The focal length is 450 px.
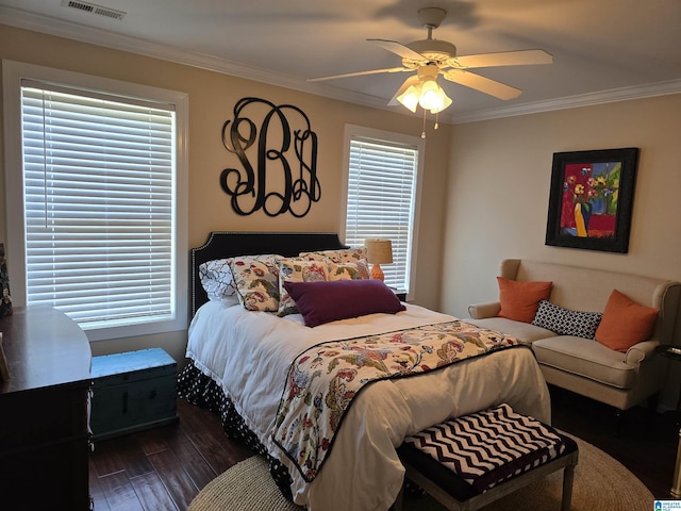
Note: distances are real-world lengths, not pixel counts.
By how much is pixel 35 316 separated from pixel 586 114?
4.34 meters

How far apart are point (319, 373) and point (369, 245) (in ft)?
6.91

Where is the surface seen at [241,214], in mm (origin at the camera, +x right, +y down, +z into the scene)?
(-821, -338, 3730)

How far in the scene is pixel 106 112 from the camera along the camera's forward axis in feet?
10.1

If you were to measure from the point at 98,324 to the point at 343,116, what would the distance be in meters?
2.70

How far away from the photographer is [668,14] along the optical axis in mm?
2311

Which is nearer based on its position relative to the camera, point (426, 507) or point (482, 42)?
point (426, 507)

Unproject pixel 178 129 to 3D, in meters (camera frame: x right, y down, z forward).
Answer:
(-1.19, -0.93, 3.33)

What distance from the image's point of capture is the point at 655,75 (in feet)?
10.9

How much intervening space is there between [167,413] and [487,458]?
2.09m

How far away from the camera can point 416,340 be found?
2.54m

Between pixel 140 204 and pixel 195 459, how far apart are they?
177cm

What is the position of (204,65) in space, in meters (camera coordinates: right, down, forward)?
(-1.02, -1.43, 3.40)

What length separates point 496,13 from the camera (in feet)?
7.84

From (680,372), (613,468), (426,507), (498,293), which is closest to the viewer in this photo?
(426,507)

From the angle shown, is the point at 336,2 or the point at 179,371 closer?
the point at 336,2

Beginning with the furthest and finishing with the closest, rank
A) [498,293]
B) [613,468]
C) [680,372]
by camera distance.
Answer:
[498,293]
[680,372]
[613,468]

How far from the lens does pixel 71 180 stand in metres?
2.96

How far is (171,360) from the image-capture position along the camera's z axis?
3.02 m

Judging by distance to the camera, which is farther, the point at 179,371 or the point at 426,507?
the point at 179,371

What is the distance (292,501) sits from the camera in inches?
90.4

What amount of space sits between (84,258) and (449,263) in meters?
3.66

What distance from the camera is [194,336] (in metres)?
3.36
